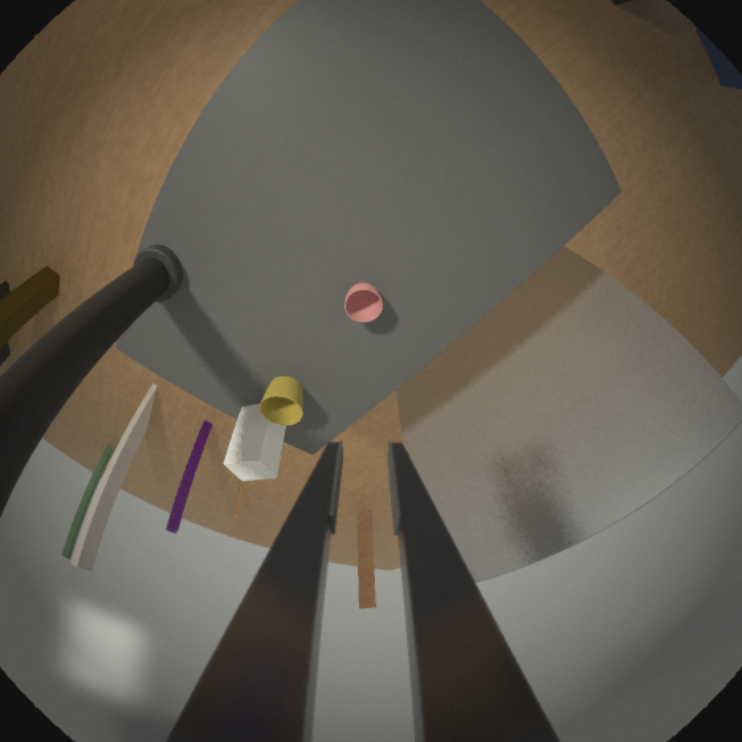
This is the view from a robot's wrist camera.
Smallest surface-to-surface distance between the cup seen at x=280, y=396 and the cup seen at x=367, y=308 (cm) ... 16.9cm
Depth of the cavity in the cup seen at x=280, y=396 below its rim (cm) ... 5.2cm
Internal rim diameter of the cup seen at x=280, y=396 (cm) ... 7.2cm
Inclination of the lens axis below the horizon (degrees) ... 50 degrees
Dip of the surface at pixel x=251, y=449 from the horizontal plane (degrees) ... 90 degrees
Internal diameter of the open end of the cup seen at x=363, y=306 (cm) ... 4.8cm
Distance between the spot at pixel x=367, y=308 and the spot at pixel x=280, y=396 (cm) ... 24.2cm
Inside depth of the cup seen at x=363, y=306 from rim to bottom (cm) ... 3.3cm
